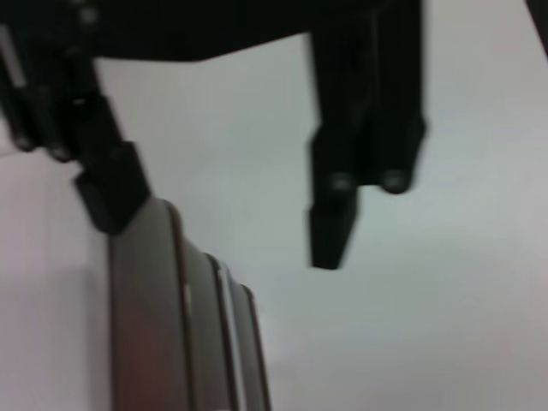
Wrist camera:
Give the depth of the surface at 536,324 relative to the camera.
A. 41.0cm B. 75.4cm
A. 41.0cm
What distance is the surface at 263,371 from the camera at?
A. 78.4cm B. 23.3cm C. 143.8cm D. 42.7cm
D. 42.7cm
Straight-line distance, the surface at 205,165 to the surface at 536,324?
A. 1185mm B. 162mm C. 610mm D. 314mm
D. 314mm
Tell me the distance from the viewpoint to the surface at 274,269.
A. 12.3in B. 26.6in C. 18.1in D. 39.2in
C. 18.1in
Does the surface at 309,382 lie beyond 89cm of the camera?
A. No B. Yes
A. No
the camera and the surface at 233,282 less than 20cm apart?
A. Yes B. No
B. No
